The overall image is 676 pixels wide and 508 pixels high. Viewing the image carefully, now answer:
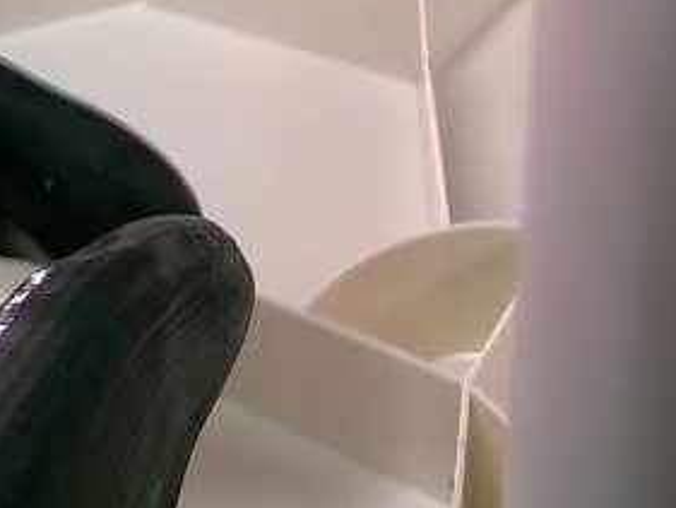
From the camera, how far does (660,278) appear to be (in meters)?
0.06

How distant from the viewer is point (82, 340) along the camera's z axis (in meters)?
0.07

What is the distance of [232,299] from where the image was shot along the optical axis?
0.09 meters

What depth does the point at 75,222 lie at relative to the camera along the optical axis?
116mm

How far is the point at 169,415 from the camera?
79 mm

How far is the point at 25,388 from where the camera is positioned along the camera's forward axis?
6.8 cm

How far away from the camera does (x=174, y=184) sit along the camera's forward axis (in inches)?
4.66

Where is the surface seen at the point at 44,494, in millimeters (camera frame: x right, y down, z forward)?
(-18, 15, 65)

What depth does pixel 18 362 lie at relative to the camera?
70mm

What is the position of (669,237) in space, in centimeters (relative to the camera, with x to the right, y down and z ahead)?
(2.0, -0.1, 5.8)

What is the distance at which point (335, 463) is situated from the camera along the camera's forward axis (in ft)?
0.51

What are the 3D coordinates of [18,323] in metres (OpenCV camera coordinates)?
(-0.023, 0.005, 0.075)
